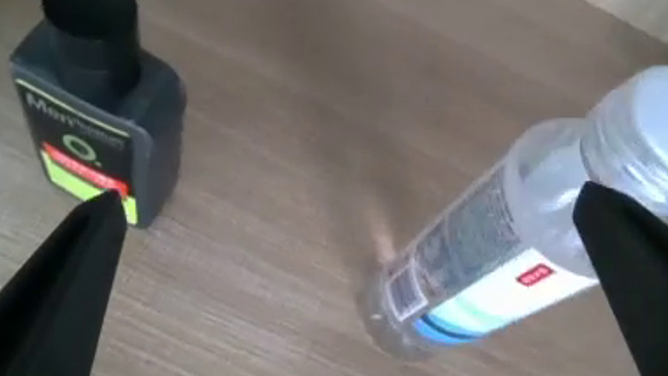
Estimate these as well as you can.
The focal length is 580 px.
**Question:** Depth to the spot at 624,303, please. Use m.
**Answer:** It's 0.105 metres away.

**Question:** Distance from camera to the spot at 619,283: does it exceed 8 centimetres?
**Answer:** yes

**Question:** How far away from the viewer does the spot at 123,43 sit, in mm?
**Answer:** 211 millimetres or so.

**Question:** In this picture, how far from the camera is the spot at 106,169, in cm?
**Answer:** The depth is 26.7 centimetres.

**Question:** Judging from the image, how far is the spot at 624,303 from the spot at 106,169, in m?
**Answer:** roughly 0.232 metres

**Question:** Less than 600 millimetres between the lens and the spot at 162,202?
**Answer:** yes

